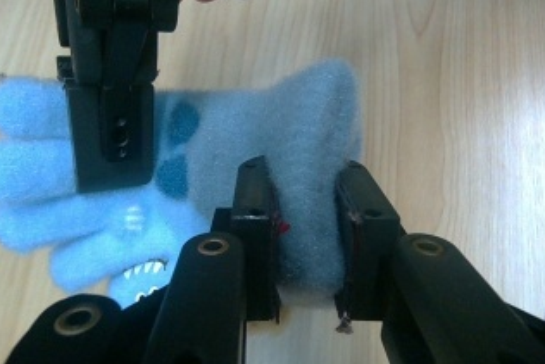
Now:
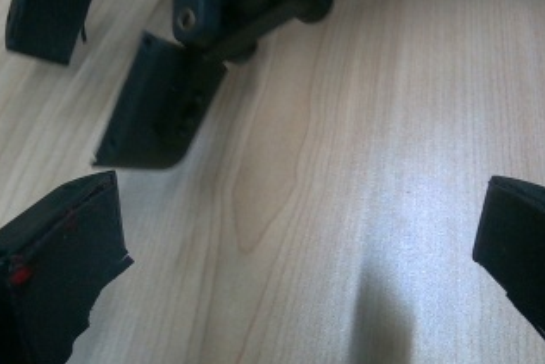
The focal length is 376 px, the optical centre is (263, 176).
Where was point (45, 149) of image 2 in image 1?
hidden
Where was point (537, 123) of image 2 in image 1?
out of view
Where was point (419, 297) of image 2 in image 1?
out of view
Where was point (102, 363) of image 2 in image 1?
[337, 349]
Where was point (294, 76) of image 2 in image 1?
[422, 106]
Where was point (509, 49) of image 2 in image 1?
out of view
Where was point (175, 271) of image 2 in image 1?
hidden
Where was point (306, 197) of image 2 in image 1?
[456, 212]
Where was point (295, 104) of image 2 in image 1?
[429, 132]
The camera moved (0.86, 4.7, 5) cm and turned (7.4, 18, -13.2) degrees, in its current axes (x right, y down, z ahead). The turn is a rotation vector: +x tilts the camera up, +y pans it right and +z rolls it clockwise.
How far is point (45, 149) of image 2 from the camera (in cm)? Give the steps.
Same point in image 1: hidden, so can't triangulate
Estimated depth ~ 15.2 cm
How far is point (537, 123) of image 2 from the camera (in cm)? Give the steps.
Same point in image 1: out of view, so can't triangulate
Estimated depth ~ 15.4 cm
